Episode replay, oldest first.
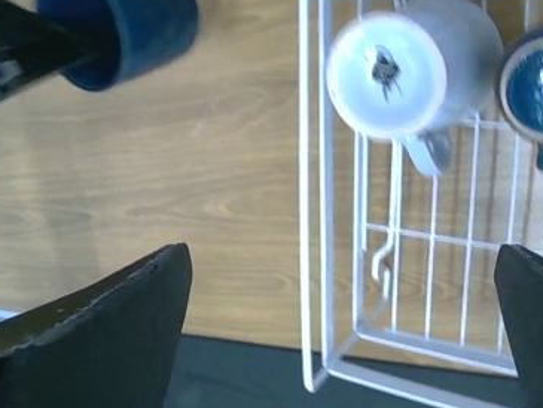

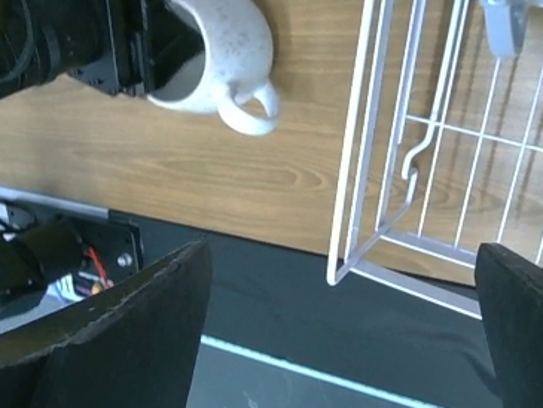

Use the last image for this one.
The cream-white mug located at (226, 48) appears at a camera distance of 40 cm.
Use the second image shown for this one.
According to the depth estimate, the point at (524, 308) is 11 cm from the camera.
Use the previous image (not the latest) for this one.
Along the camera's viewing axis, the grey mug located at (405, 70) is 29 cm out.
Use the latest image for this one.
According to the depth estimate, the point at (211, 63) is 39 cm from the camera.
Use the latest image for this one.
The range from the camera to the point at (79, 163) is 64 cm.
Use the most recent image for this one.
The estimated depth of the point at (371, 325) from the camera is 50 cm.
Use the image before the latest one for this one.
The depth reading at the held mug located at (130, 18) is 38 cm.
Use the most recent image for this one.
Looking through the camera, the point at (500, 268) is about 13 cm away.
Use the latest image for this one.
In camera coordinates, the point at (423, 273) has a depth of 46 cm.
